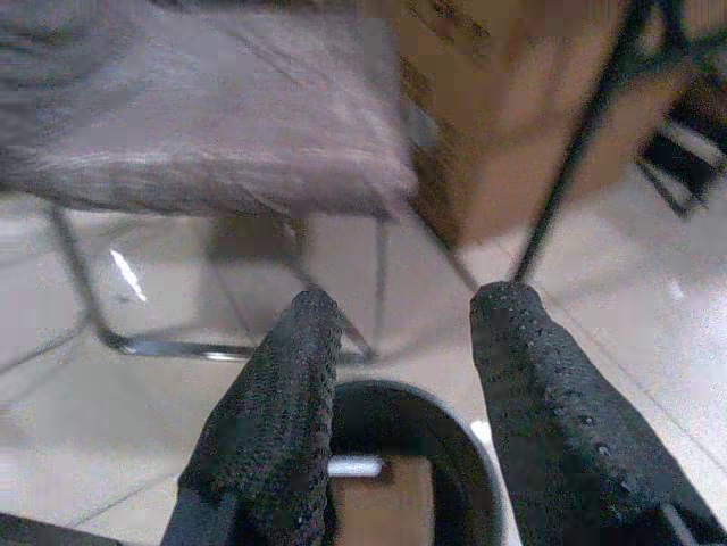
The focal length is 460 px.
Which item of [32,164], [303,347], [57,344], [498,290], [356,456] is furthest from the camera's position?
[57,344]

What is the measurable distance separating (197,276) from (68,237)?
0.326 m

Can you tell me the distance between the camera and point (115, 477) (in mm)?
683

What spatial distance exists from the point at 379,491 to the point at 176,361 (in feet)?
1.358

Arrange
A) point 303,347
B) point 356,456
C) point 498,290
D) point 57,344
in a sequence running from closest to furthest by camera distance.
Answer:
point 303,347, point 498,290, point 356,456, point 57,344

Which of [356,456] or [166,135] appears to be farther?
[356,456]

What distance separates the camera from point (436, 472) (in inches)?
22.92

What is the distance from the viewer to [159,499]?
0.670 m

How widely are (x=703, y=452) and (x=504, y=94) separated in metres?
0.657

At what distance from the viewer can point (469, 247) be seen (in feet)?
3.234

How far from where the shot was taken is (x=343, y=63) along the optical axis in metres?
0.605

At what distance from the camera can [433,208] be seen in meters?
0.970

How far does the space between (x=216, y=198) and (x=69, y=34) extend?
0.906 ft

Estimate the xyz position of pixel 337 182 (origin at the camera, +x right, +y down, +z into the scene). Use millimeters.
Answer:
(-30, -94, 488)

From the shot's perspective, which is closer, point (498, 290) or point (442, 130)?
point (498, 290)

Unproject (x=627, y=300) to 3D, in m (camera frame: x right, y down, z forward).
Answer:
(0.527, 0.058, 0.933)

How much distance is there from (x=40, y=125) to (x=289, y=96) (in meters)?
0.267

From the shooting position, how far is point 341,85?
0.574 meters

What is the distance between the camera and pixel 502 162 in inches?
31.74

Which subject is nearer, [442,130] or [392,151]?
[392,151]

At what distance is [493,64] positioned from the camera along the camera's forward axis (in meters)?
0.680

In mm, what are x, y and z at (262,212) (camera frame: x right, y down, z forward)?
(-114, -66, 514)

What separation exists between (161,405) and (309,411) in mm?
784
